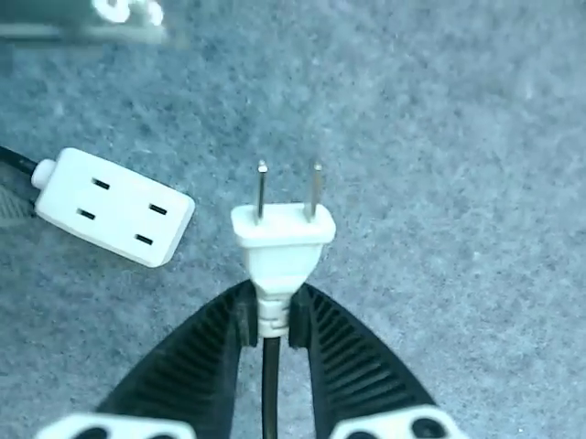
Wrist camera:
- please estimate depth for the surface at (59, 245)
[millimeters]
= 170
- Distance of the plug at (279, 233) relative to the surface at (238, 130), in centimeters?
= 7.2
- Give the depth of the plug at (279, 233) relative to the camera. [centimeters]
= 10.4
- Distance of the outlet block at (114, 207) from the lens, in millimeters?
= 148
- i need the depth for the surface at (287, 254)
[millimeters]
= 109
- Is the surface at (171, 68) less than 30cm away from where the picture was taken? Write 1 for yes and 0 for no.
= 1
